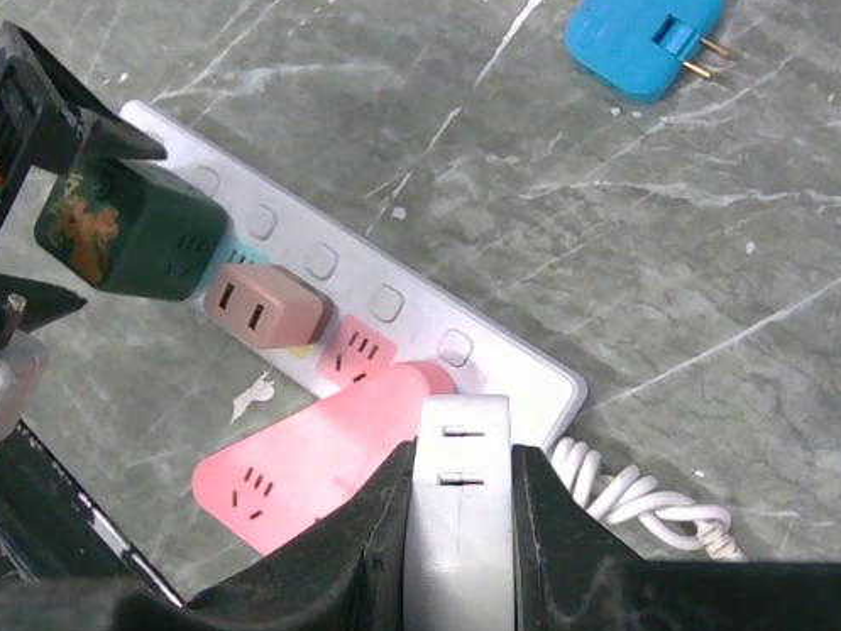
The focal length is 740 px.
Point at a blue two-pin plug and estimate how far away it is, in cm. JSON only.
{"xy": [645, 16], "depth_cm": 33.9}
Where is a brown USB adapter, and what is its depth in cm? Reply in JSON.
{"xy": [266, 307], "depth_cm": 32.6}
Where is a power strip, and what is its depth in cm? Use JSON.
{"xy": [401, 320], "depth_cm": 35.6}
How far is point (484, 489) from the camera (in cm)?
12.2
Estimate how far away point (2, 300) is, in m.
0.229
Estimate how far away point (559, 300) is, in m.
0.366
